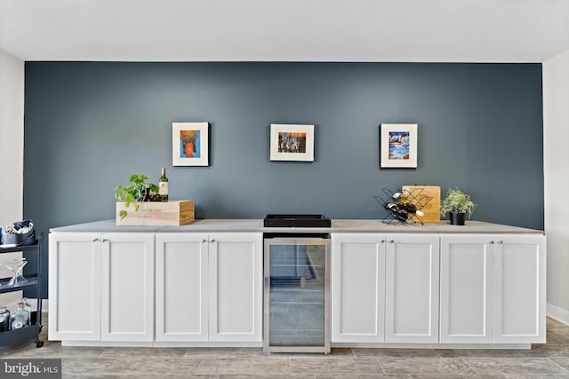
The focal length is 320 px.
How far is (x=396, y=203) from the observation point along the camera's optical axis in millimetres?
2754

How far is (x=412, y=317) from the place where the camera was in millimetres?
2408

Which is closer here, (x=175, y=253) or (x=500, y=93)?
(x=175, y=253)

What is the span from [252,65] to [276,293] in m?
2.07

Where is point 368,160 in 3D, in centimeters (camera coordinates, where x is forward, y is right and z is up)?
(304, 79, 28)

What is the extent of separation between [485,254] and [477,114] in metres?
1.39

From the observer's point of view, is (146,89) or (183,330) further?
(146,89)

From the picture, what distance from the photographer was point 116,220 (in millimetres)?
2596

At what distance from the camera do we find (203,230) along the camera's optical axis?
2.41 meters

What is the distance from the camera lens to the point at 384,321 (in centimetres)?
240

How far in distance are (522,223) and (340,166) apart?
1.81 meters

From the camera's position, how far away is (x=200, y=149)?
301 centimetres

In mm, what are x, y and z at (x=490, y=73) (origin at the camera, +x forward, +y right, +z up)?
(3051, 1950, 1103)

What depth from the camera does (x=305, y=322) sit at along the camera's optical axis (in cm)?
242

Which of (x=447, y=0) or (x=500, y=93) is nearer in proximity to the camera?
(x=447, y=0)

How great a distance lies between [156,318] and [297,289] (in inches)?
42.3

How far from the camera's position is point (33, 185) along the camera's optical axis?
306 cm

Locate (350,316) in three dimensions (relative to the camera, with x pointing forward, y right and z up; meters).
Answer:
(2.41, 0.50, -0.95)

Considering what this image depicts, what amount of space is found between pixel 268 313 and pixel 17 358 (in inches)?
71.3

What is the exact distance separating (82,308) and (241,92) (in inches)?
87.0

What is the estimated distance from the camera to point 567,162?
2.88 metres
